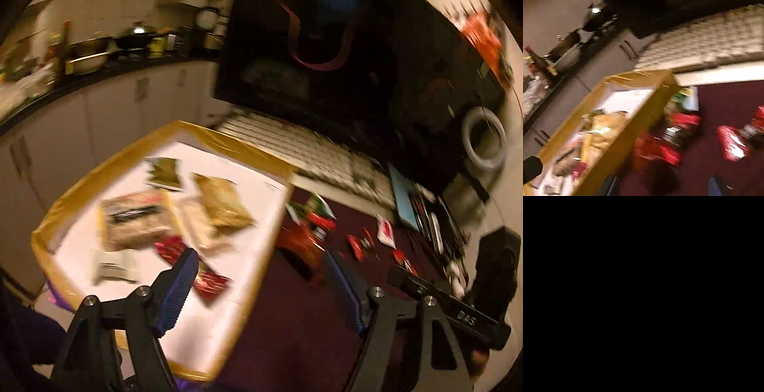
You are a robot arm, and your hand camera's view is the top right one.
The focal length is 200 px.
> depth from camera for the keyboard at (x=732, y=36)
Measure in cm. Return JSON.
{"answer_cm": 29.5}
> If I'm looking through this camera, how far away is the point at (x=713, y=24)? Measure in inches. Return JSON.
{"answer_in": 13.9}
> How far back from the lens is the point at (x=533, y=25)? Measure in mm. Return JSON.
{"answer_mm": 1393}
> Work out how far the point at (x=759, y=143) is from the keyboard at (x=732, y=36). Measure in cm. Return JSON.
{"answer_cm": 19.9}
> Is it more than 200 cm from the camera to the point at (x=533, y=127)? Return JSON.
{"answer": false}
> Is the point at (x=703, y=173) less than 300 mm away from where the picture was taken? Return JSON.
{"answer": true}
